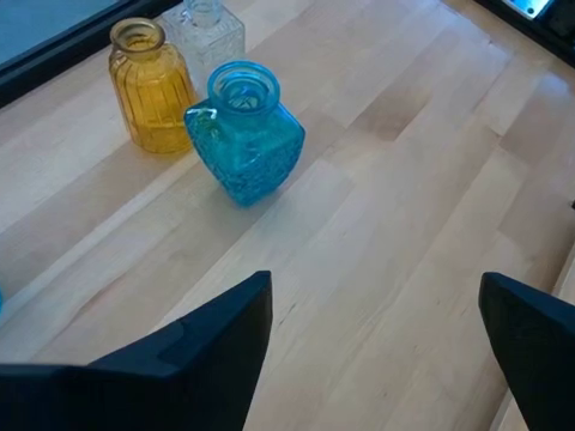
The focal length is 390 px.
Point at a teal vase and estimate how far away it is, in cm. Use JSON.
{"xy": [244, 135], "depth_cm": 27.0}
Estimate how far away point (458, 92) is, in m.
0.47
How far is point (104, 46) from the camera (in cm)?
39.2
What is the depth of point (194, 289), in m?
0.32
